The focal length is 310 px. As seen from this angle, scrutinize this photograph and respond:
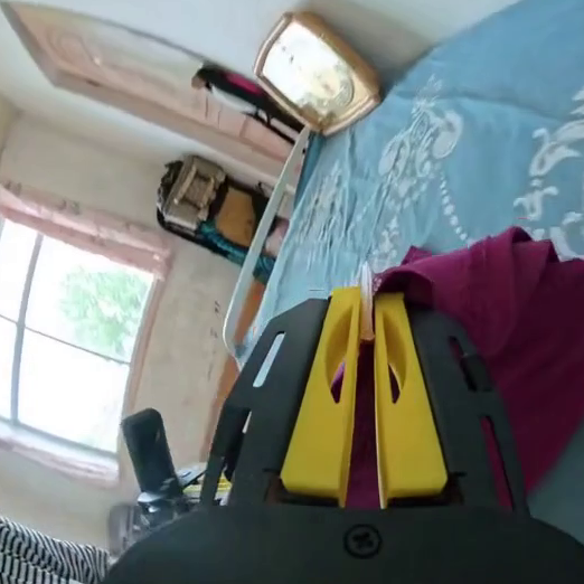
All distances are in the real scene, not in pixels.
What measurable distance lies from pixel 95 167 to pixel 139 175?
0.714m

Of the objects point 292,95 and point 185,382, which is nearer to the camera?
point 292,95

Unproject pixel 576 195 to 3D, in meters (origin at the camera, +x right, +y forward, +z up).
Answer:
(0.415, 0.325, 0.155)

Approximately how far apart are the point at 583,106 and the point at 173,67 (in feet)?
7.760

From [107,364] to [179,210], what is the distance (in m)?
2.989

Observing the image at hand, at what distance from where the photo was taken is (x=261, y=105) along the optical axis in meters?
1.768

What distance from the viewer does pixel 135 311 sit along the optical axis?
15.560ft

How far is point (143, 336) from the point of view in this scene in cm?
469.7

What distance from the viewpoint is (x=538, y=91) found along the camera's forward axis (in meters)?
0.421

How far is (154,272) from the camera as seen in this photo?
4.583 metres

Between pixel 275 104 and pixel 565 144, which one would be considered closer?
pixel 565 144

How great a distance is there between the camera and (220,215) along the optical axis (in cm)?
371.4

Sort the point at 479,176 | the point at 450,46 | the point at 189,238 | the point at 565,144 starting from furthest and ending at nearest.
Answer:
the point at 189,238
the point at 450,46
the point at 479,176
the point at 565,144

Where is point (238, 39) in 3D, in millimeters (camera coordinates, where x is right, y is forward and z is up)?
(-338, 1310, 1258)

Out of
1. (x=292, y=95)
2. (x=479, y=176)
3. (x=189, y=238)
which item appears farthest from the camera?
(x=189, y=238)

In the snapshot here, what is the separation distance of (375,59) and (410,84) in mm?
273

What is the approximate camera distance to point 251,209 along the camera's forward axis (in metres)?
3.822

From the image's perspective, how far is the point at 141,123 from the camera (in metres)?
2.993

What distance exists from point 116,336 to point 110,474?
2505 mm

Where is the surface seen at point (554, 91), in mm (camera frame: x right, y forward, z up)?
(474, 384, 403)

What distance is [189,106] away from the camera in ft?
8.320

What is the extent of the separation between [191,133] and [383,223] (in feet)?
9.500

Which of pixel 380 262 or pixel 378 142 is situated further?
pixel 378 142
